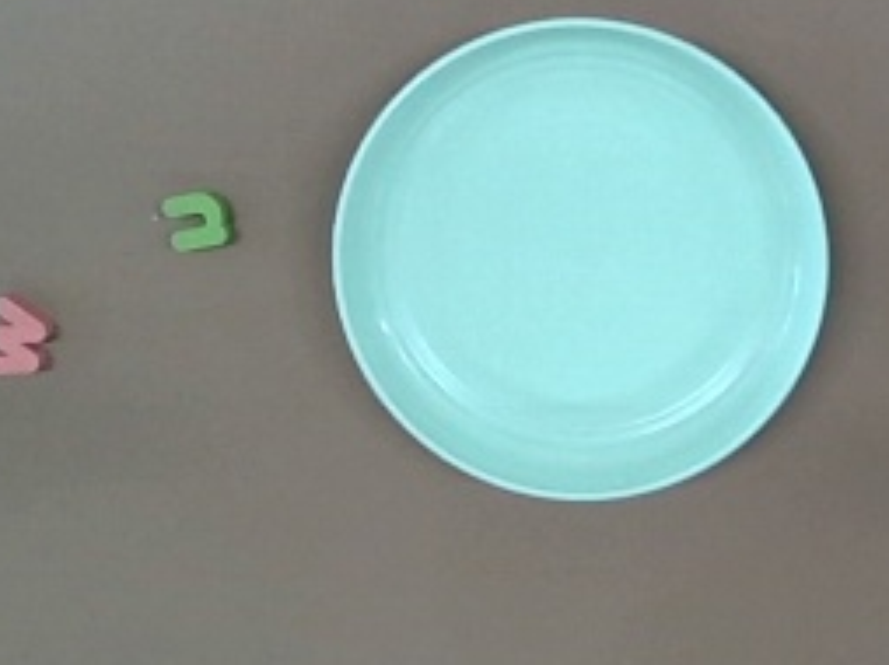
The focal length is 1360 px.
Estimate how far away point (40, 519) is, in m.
0.599
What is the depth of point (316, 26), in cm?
55.0
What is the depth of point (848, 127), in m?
0.553
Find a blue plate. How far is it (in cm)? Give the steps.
Location: (582, 239)
Endpoints: (406, 86), (753, 433)
Size in the image = √((753 − 406)² + (433 − 86)²) = 491 px
Physical size ≈ 19.9 cm
Depth = focal length × physical size ÷ size in the image = 1360 × 19.9 ÷ 491 = 55.1 cm
